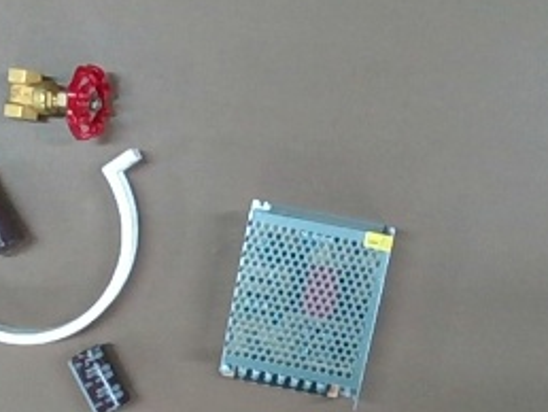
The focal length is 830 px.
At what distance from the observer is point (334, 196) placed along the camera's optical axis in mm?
600

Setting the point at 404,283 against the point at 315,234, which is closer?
the point at 315,234

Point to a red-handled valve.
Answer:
(77,98)

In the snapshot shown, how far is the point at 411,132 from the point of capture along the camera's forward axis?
59.9 centimetres

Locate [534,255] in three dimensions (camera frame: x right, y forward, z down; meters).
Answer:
(0.185, 0.603, 0.037)

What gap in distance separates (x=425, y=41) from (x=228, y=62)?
139 mm

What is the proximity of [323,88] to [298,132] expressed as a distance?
3.6 centimetres

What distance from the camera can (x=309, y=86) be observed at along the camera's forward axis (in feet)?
1.96

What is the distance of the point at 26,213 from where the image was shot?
598mm

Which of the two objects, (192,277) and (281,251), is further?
(192,277)

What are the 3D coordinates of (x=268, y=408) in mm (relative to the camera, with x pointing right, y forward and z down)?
(-4, 604, 151)

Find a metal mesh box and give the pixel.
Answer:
(309,300)

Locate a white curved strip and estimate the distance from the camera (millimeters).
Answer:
(28, 338), 578 millimeters

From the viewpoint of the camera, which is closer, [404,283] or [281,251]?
[281,251]

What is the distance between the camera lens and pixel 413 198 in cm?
60.0

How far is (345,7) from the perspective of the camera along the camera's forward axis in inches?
23.44

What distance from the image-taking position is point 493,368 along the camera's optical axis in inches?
23.82

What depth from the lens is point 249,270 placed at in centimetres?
56.7

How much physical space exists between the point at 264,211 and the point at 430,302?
0.468ft
